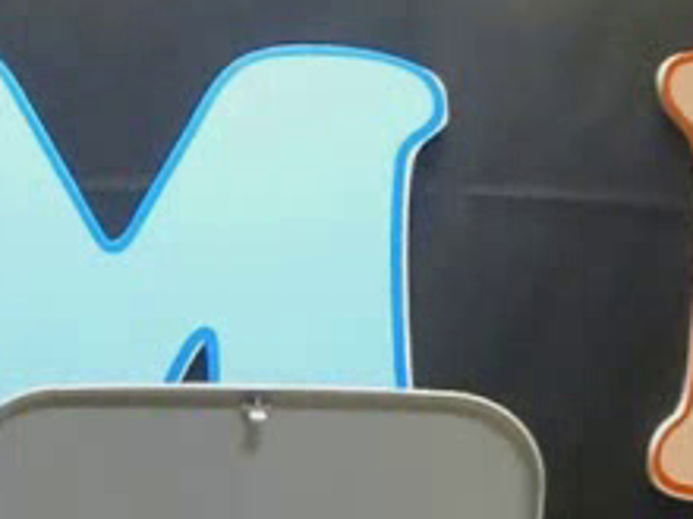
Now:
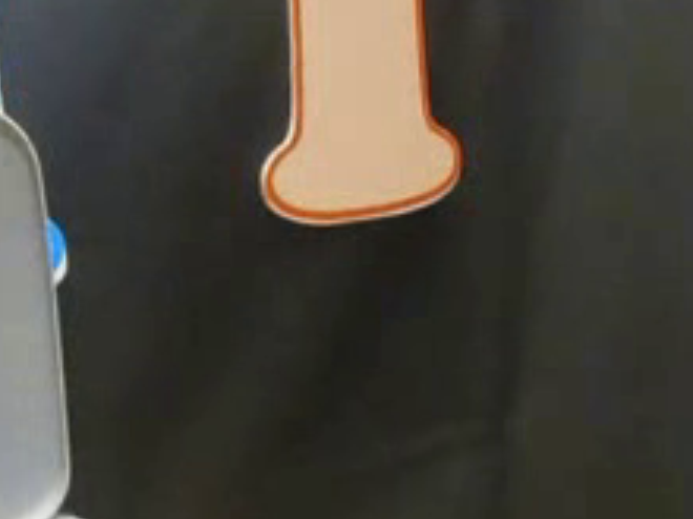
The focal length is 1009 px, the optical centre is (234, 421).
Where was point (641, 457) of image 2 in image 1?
out of view
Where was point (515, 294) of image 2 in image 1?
out of view
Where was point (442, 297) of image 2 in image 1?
out of view
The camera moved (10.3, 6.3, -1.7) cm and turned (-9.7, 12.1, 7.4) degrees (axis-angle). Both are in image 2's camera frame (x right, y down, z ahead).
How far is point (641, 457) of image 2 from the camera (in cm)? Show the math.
Same point in image 1: out of view, so can't triangulate
Depth ~ 76.2 cm
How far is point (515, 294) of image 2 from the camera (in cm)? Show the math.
Same point in image 1: out of view, so can't triangulate
Depth ~ 73.0 cm
